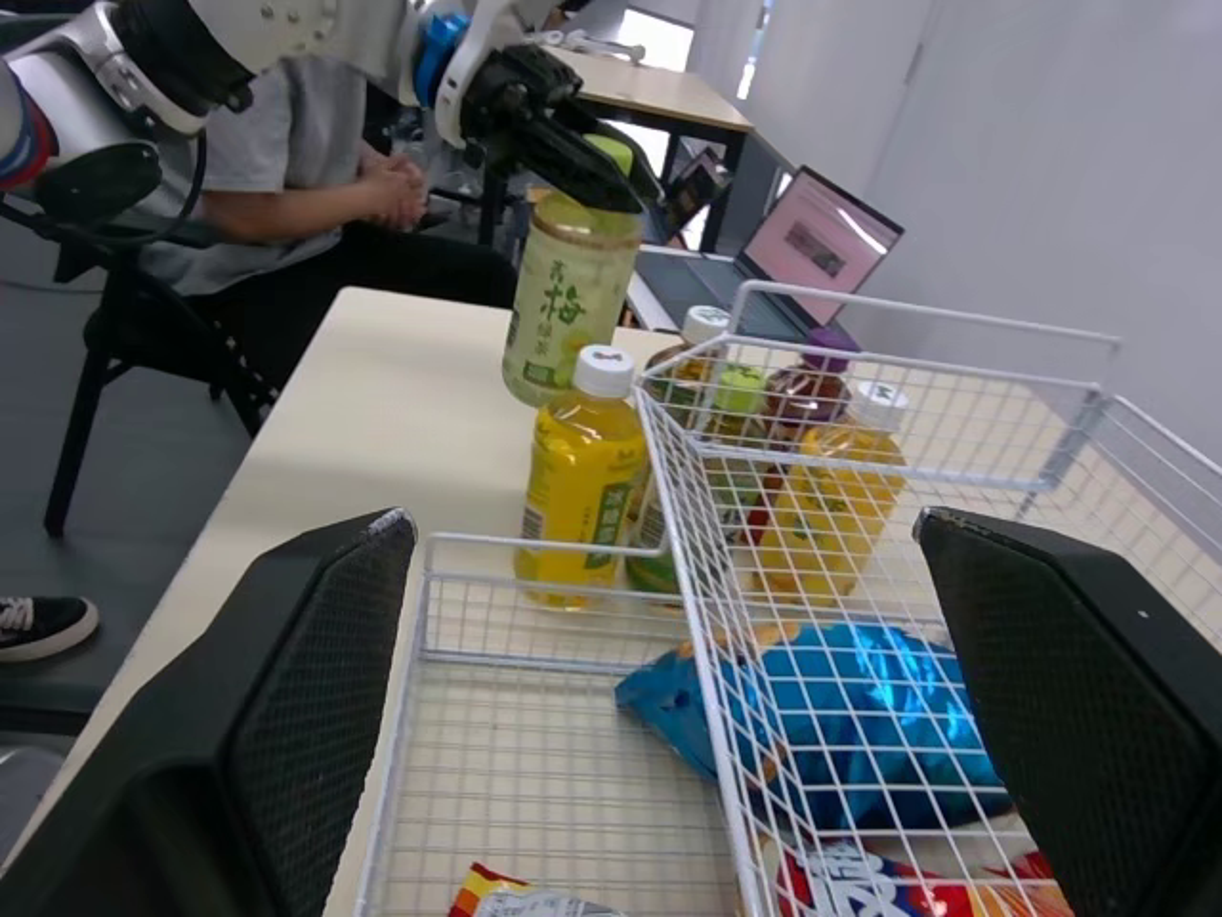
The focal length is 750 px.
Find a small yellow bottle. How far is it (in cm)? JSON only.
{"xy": [587, 469], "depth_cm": 41.0}
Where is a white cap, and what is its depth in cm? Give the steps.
Position in the image: (604, 371)
Opposite edges: (599, 395), (609, 346)
Size in the image = √((609 - 599)² + (395 - 346)²) = 50 px
Real size ≈ 2.8 cm
Depth = focal length × real size / size in the image = 750 × 2.8 / 50 = 42.0 cm
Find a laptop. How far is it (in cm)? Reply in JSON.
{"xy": [825, 239], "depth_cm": 123.0}
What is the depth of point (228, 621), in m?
0.066
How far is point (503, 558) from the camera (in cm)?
50.1
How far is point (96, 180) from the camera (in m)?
0.364
